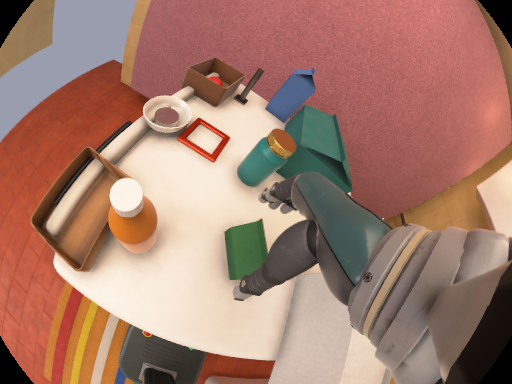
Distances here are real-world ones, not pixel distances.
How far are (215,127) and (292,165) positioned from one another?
21.0 centimetres

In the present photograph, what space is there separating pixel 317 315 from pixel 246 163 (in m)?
0.32

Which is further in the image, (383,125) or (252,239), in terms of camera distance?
(383,125)

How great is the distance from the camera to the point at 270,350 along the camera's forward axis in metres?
0.24

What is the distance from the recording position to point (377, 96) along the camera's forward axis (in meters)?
0.74

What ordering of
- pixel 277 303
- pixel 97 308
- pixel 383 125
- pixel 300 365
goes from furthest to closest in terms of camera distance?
pixel 383 125
pixel 97 308
pixel 277 303
pixel 300 365

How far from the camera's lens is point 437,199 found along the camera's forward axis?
1.20 metres

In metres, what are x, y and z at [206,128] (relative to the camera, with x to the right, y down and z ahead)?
(-0.119, -0.153, 0.396)

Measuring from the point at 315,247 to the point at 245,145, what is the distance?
0.39 metres

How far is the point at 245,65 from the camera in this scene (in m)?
0.84

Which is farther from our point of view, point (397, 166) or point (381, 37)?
point (397, 166)

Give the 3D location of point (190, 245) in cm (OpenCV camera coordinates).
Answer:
(-10.7, 8.7, 26.6)

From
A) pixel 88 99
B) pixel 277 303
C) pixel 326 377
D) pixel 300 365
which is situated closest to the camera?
pixel 326 377

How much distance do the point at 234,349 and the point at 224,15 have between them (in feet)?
4.24

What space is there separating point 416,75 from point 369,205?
1.17 meters

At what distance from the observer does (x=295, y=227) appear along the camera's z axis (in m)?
0.10

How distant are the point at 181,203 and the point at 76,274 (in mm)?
221

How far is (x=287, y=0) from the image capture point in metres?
0.49

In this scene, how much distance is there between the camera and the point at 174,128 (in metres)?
0.30

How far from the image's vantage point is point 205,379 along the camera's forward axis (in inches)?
24.74

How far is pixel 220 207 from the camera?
32.7 centimetres

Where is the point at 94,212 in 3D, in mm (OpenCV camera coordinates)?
(-249, 32, 191)
